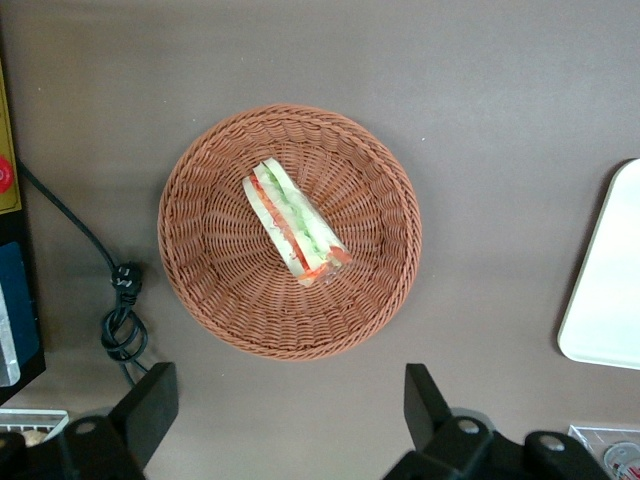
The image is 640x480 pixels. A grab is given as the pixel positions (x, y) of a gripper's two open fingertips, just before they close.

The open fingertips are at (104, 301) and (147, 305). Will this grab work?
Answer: Yes

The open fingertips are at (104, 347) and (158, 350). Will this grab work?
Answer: No

